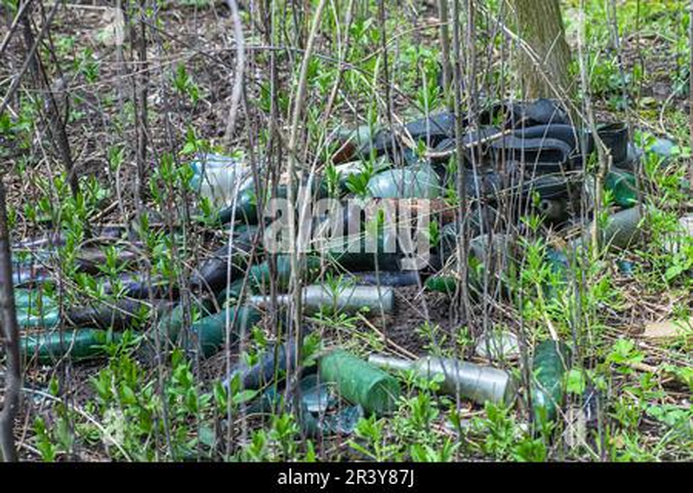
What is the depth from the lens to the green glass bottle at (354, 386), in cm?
311.3
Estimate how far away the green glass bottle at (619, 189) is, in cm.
427.0
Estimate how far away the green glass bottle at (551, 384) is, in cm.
307.4
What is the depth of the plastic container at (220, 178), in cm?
424.8
